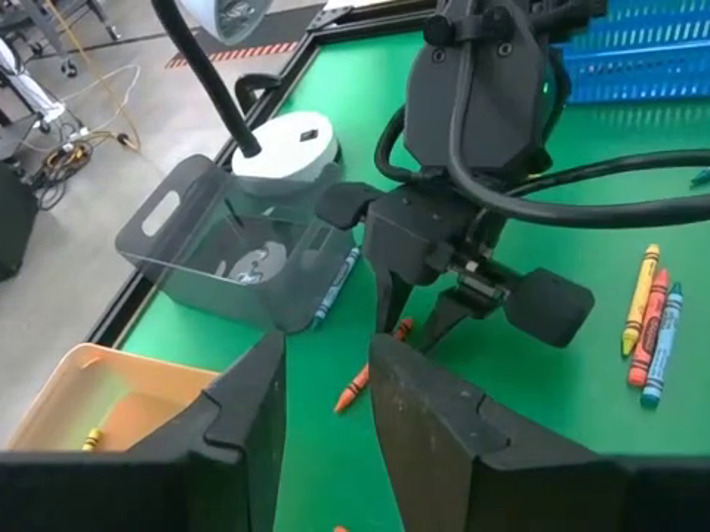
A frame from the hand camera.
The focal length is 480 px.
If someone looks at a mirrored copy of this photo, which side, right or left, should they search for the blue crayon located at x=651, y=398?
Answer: left
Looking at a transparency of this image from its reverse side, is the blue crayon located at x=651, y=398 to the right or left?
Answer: left
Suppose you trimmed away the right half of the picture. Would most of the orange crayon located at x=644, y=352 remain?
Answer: no
